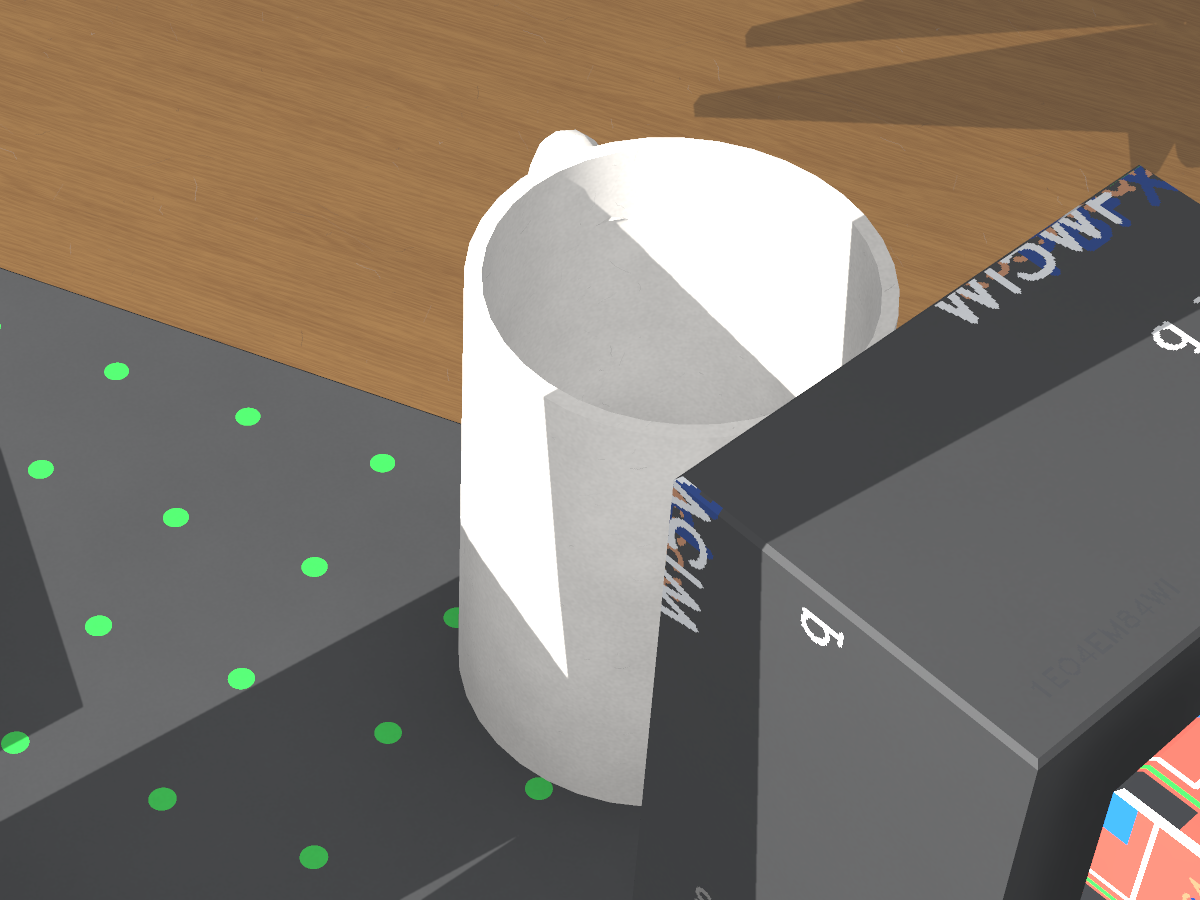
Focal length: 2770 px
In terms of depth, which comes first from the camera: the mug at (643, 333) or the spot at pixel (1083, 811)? the spot at pixel (1083, 811)
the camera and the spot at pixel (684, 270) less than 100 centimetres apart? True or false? true
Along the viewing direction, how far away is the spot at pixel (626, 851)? 51.5 centimetres
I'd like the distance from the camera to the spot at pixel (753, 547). 35.3 centimetres
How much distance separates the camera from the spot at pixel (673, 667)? 38.4 centimetres
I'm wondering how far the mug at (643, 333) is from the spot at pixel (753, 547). 18.2 centimetres
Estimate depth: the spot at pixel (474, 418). 48.0 centimetres
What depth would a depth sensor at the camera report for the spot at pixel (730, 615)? 36.6 centimetres
